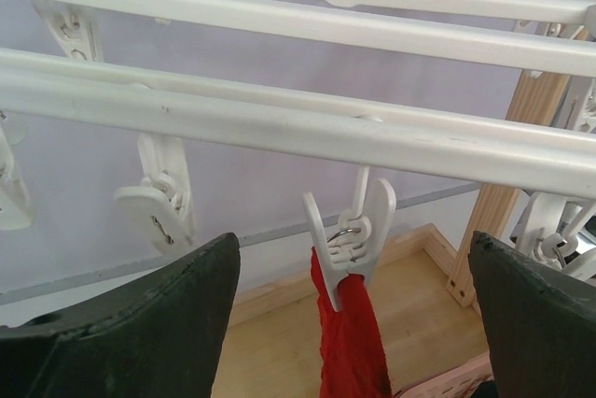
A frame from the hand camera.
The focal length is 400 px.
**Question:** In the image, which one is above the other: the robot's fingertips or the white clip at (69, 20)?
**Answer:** In the image, the white clip at (69, 20) is above the robot's fingertips.

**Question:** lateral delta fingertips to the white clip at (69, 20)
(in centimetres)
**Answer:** From here, 15.2 cm to the left.

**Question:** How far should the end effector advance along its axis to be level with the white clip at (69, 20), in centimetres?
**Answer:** Something like 12.5 cm.

